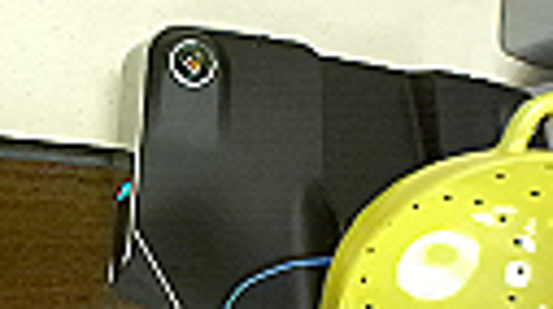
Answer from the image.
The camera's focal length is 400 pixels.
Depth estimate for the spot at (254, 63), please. Roughly 48 cm
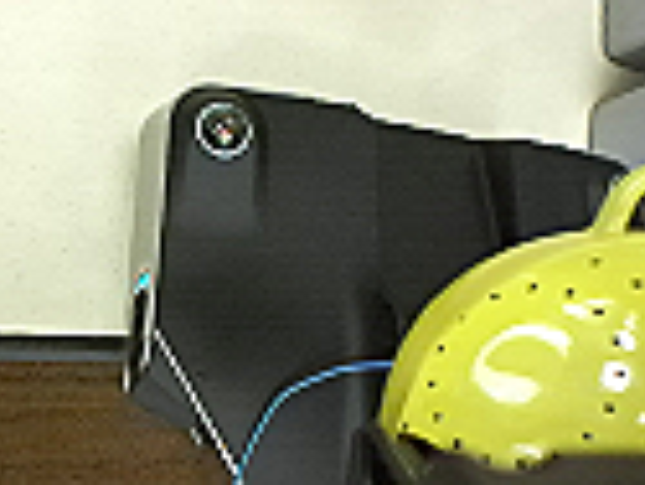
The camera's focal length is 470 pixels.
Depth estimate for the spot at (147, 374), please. Roughly 41 cm
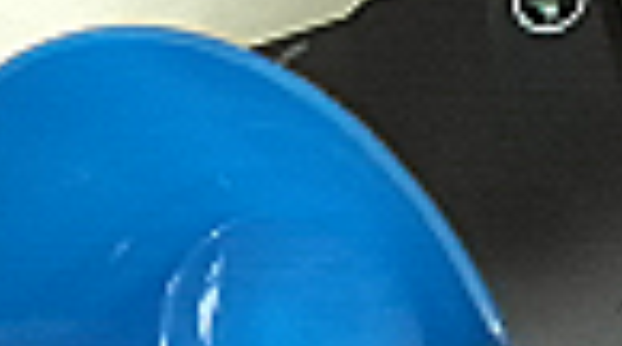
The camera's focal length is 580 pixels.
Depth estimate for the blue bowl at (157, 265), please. Roughly 20 cm
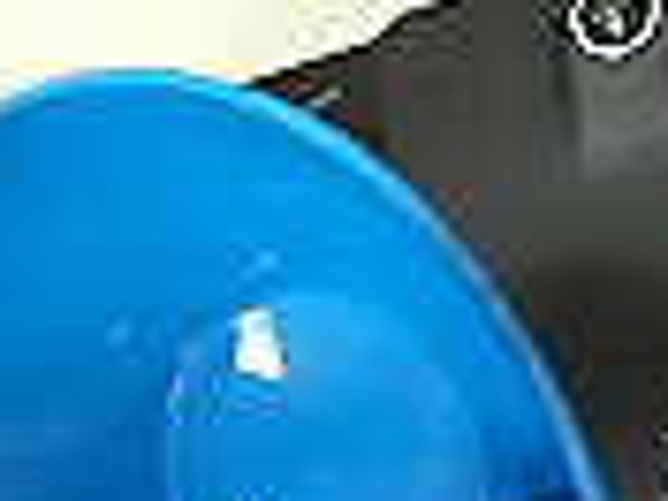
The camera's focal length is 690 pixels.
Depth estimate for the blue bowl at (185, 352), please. Roughly 20 cm
